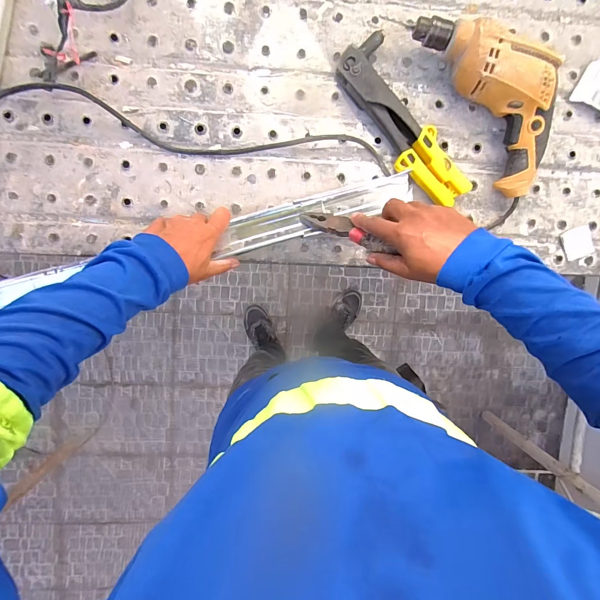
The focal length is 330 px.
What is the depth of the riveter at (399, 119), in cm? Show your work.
Endpoints: (352, 45), (449, 206)
Actual size ≈ 25.9 cm
Size in the image = √((449 − 352)² + (206 − 45)²) = 188 px
Distance from the camera = focal length × actual size / size in the image = 330 × 25.9 / 188 = 45.5 cm
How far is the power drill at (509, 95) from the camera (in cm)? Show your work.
Endpoints: (423, 16), (522, 197)
Actual size ≈ 27.7 cm
Size in the image = √((522 − 423)² + (197 − 16)²) = 206 px
Distance from the camera = focal length × actual size / size in the image = 330 × 27.7 / 206 = 44.4 cm
